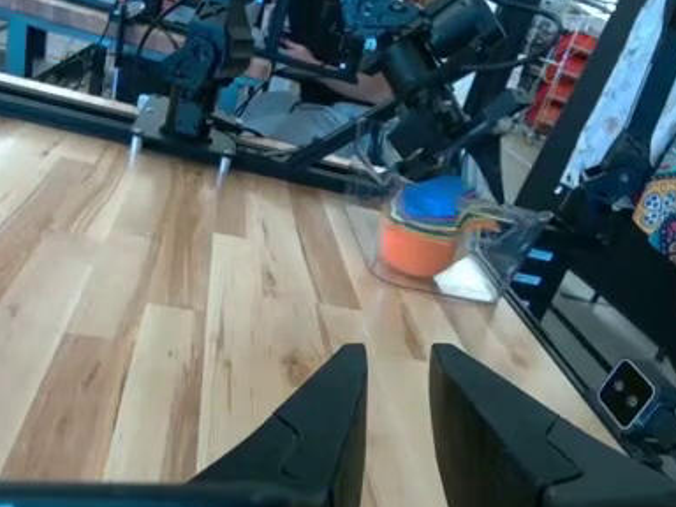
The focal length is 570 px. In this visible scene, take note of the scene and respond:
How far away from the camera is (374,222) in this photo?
28.12 inches

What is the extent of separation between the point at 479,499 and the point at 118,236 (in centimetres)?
46.8

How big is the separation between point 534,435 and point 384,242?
520mm

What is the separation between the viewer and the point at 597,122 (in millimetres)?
3434

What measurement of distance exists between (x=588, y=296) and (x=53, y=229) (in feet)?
10.740

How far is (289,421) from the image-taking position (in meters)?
0.072

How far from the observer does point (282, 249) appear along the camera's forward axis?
569mm

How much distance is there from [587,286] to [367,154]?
295.6 cm

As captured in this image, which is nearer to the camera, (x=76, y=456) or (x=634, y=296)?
(x=76, y=456)

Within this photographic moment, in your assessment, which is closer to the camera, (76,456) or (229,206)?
(76,456)

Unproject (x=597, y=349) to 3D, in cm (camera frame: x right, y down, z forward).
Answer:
(126.3, 46.6, 271.4)

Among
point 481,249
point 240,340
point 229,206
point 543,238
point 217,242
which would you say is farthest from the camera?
point 543,238

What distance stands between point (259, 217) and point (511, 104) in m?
0.282

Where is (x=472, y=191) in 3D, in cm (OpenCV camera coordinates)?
(14.1, -6.5, 59.2)

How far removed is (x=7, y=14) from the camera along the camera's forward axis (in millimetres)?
1574

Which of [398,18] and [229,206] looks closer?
[398,18]

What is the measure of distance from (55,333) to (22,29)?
1.587m

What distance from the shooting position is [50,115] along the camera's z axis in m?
0.686

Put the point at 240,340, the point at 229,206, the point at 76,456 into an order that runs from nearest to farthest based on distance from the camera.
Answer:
the point at 76,456 < the point at 240,340 < the point at 229,206

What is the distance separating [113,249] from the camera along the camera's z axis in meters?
0.473

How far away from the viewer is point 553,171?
3.566m

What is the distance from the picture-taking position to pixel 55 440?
28.7 centimetres

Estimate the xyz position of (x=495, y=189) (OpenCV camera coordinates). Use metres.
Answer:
(0.168, -0.068, 0.603)
